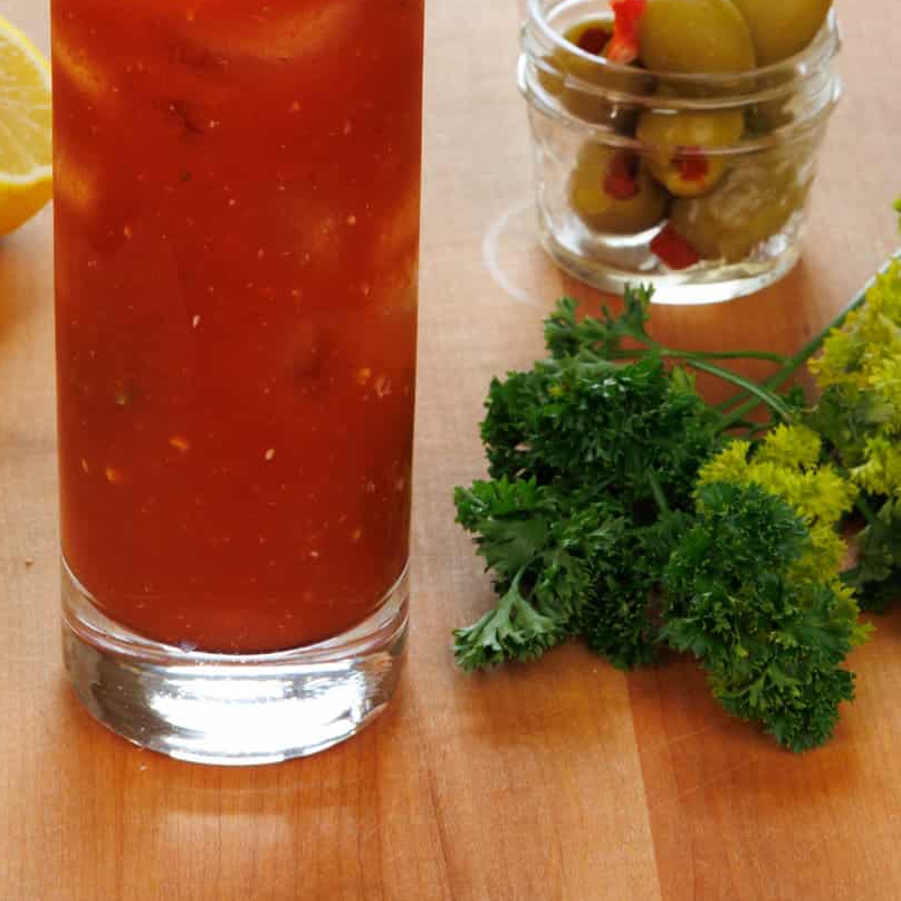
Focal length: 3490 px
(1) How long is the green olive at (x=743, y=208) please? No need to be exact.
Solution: 0.03 m
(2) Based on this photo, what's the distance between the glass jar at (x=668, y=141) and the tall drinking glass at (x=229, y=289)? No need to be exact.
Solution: 0.18 m
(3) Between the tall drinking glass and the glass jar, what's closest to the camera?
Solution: the tall drinking glass
